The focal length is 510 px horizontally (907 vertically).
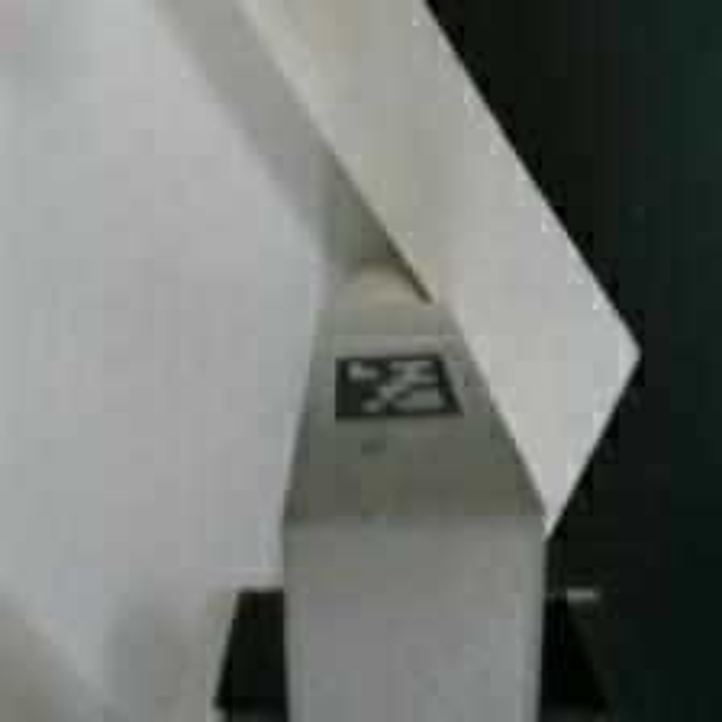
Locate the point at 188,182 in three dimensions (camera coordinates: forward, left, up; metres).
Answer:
(0.142, 0.049, 0.027)

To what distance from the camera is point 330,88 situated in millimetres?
115

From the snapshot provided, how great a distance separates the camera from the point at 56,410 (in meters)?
0.149

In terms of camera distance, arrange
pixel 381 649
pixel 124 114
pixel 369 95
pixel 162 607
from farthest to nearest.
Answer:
1. pixel 162 607
2. pixel 124 114
3. pixel 369 95
4. pixel 381 649

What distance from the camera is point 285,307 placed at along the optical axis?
0.147 meters

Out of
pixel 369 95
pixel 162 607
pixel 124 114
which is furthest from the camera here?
pixel 162 607

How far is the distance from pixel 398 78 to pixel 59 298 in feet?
0.334

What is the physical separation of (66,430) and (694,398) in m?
0.190

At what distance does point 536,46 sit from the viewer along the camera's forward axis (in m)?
0.143

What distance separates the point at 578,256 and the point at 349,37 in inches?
2.43

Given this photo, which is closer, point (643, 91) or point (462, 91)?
point (462, 91)

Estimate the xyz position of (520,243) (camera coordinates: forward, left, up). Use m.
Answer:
(0.122, -0.037, 0.015)

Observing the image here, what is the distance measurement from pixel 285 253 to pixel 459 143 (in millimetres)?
53

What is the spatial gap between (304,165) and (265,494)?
0.186 feet

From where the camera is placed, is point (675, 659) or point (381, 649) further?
point (675, 659)

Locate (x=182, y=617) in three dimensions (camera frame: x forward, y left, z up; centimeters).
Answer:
(15.9, 5.7, -4.6)

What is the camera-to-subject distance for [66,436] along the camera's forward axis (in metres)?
0.150

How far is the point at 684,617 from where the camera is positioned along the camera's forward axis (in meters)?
0.169

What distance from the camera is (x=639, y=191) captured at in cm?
14.9

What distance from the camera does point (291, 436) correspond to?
153 millimetres

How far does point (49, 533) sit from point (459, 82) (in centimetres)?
13.9

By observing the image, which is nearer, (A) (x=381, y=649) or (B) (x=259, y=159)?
(A) (x=381, y=649)

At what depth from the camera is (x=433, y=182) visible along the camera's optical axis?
0.119 meters
